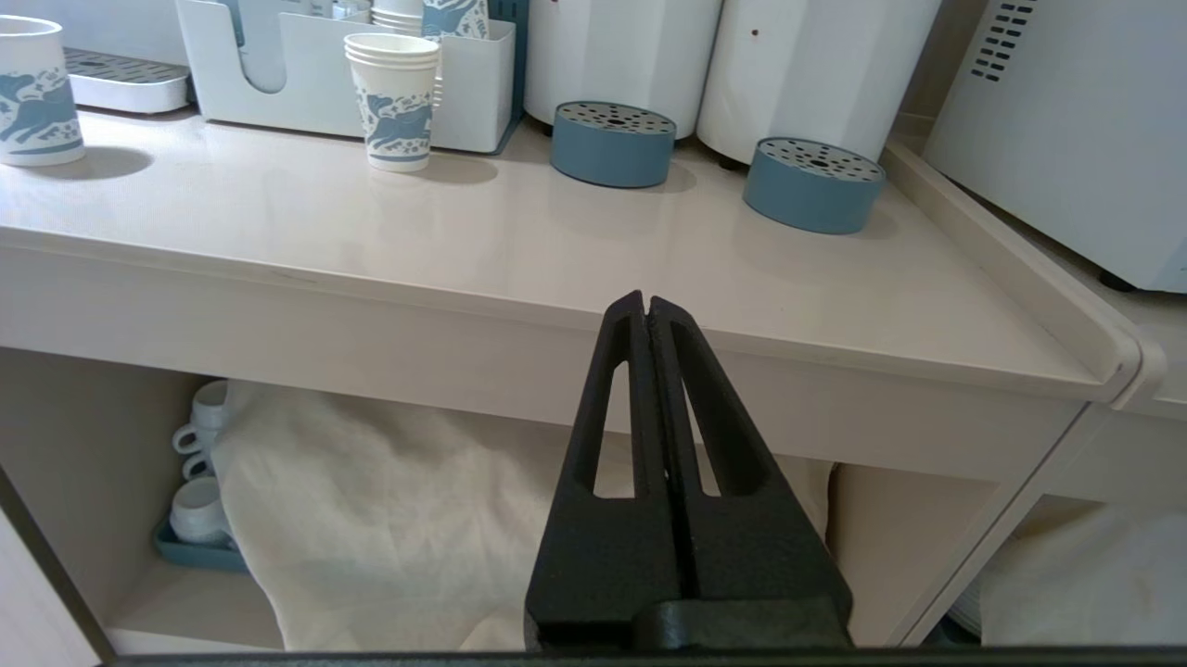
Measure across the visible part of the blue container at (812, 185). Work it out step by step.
Real span ≈ 11.2 cm
Edge pixels: (751, 169), (873, 202)
Apparent span = √((873 − 751)² + (202 − 169)²) = 126 px
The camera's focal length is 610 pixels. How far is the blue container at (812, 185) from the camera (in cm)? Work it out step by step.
Distance = focal length × real span / apparent span = 610 × 11.2 / 126 = 54.2 cm
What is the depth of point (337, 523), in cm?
66.9
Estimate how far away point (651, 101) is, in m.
0.634
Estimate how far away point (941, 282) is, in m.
0.481
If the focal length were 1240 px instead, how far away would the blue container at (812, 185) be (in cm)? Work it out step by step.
Distance = focal length × real span / apparent span = 1240 × 11.2 / 126 = 110.2 cm
